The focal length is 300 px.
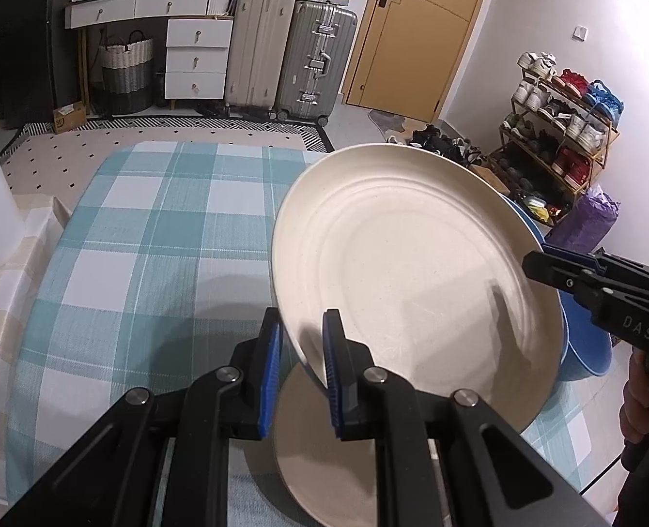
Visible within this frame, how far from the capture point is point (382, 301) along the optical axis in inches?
6.12

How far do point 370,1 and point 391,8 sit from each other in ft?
0.691

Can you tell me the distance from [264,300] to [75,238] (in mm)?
290

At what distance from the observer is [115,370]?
0.231m

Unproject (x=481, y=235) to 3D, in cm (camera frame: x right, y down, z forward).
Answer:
(11.2, -1.8, 18.9)

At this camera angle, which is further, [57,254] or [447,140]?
[447,140]

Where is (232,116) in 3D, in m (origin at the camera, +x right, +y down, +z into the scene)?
(-0.662, -1.069, 1.883)

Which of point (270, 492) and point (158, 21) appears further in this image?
point (158, 21)

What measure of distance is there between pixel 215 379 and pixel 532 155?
2405 millimetres

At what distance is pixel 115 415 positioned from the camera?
5.2cm

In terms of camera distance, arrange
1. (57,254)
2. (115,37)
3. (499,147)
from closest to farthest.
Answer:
(57,254), (115,37), (499,147)

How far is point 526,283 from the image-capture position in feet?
0.558

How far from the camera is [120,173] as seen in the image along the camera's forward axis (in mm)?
415

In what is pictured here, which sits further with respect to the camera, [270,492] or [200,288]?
[200,288]

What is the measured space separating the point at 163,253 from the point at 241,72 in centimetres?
184.8

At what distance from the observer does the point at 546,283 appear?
149mm

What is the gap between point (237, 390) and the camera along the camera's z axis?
0.236 ft

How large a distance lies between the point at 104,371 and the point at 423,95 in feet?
11.061

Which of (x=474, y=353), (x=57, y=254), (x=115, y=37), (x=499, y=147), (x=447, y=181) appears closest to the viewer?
(x=474, y=353)

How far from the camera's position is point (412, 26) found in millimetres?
2057

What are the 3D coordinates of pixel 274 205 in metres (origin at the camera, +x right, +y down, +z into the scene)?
(-0.080, -0.092, 0.462)

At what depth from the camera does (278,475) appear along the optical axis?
0.218 metres

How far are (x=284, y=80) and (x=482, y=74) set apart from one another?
2081 mm
